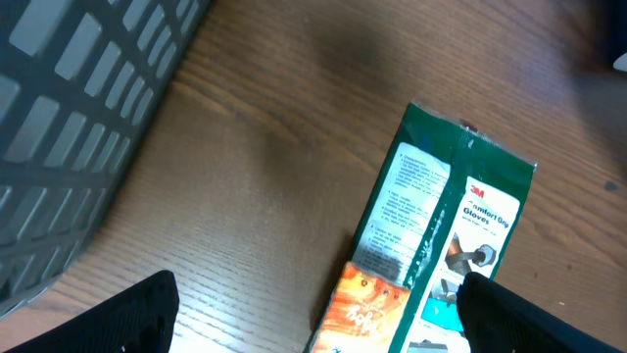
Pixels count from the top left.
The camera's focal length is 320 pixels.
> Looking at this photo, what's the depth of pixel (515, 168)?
Looks like 30.4 cm.
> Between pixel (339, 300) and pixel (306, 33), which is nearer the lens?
Pixel (339, 300) is in front.
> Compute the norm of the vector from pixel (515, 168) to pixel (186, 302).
I'd say 32.0 cm.
